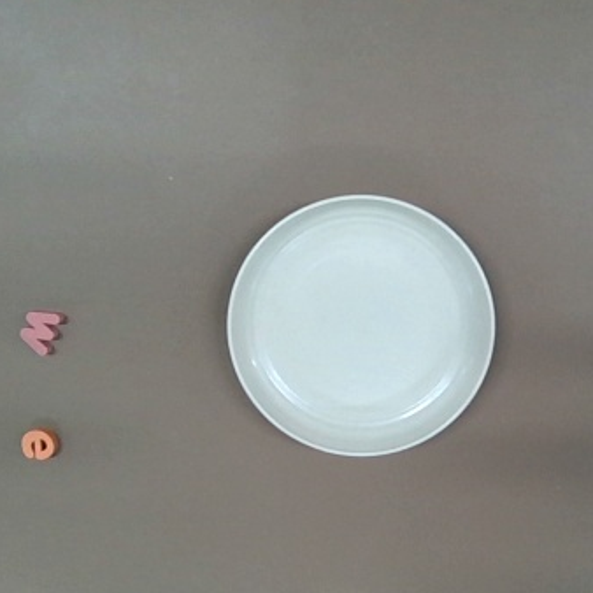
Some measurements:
How much is the width of the beige plate? Report lengths in millimeters. 200 millimetres
Depth estimate for the beige plate, please. Report lengths in millimeters. 525 millimetres
